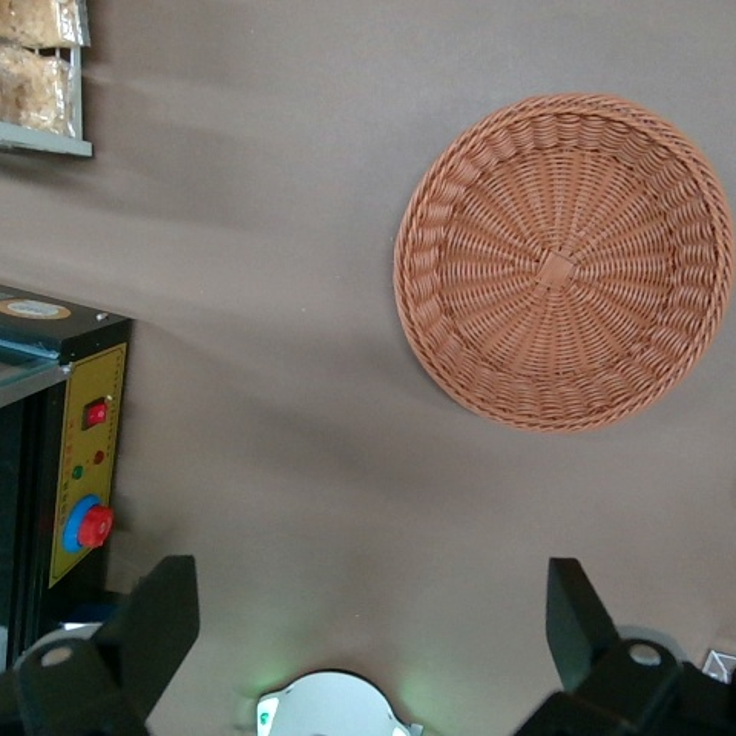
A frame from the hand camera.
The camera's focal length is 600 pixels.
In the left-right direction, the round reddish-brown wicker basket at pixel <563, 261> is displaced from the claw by 147 millimetres to the right.
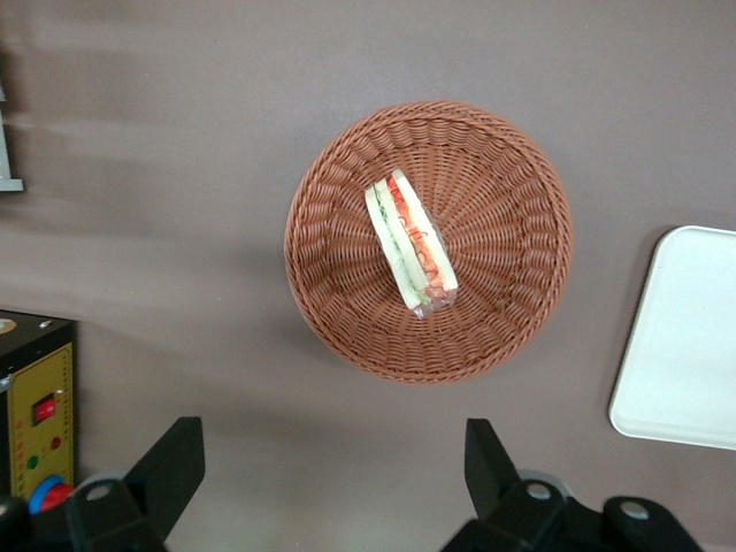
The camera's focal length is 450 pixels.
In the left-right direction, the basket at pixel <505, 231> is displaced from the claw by 162 millimetres to the right.
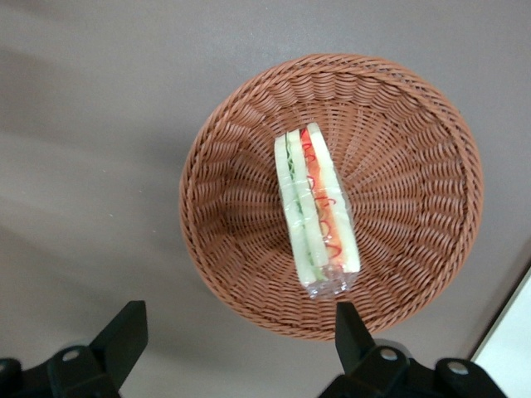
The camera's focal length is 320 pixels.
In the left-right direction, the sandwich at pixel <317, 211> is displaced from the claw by 54 millimetres to the right.
